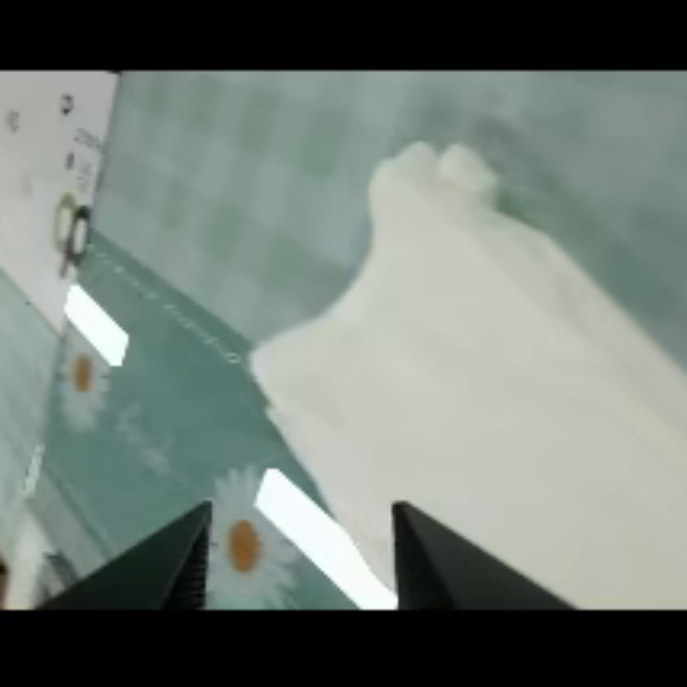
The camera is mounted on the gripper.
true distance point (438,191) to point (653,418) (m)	0.152
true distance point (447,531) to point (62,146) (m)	0.640
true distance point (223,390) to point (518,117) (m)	0.269
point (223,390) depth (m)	0.513
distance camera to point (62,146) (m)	0.695
